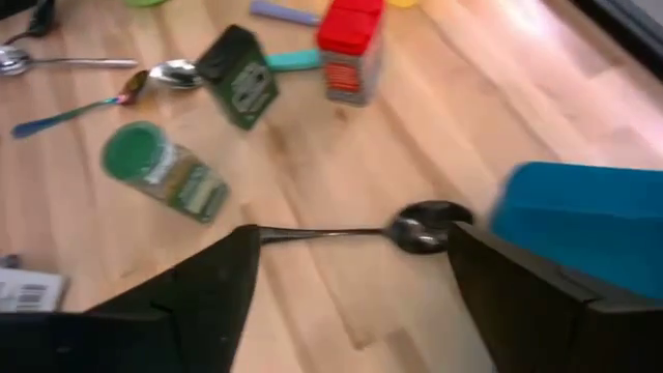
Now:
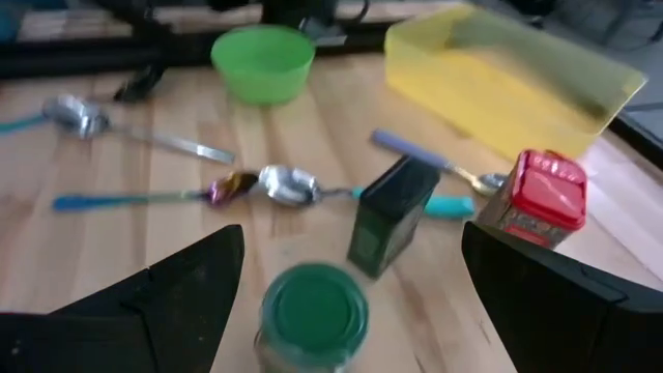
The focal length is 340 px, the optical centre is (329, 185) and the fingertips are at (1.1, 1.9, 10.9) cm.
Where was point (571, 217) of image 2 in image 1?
[356, 44]
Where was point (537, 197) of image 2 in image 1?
[333, 34]
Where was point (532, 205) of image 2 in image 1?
[331, 42]
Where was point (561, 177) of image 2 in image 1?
[356, 9]
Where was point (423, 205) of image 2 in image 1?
[261, 64]
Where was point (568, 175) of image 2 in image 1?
[363, 6]
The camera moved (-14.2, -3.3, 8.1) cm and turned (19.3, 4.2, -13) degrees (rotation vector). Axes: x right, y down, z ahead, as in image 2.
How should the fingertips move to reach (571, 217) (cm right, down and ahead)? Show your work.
Match in image 1: (356, 44)
Lens distortion: small
With the camera's turn undone = (356, 44) rotated by (-19.3, -4.2, 13) degrees = (346, 171)
Shift in x = 346 - 571 = -225 px
Pixels from centre = 346 - 329 = 17 px
Depth = (focal length * move right - pixels from centre * move ahead) / shift = (340 * (-14.2) - 17 * 8.1) / (-225) = (-4828 - 137.7) / (-225) = -4965.7 / (-225) = 22.1 cm
Right of the camera: about 15.9 cm
Down from the camera: about 2.1 cm
From the fingertips = (right, down, depth) - fingertips = (15.9, 2.1, 22.1) - (1.1, 1.9, 10.9) = (14.8, 0.2, 11.2) cm
Between the fingers? no
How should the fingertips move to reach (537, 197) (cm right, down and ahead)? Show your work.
Match in image 1: (333, 34)
Lens distortion: small
With the camera's turn undone = (333, 34) rotated by (-19.3, -4.2, 13) degrees = (327, 158)
Shift in x = 327 - 537 = -210 px
Pixels from centre = 327 - 329 = -2 px
Depth = (focal length * move right - pixels from centre * move ahead) / shift = (340 * (-14.2) - (-2) * 8.1) / (-210) = (-4828 - (-16.2)) / (-210) = -4811.8 / (-210) = 22.9 cm
Right of the camera = (x - centre x) * depth / focal length = (537 - 329) * 22.9 / 340 = 14.0 cm
Down from the camera = (y - centre y) * depth / focal length = (197 - 185) * 22.9 / 340 = 0.8 cm
From the fingertips = (right, down, depth) - fingertips = (14.0, 0.8, 22.9) - (1.1, 1.9, 10.9) = (12.9, -1.1, 12.0) cm
Between the fingers? no
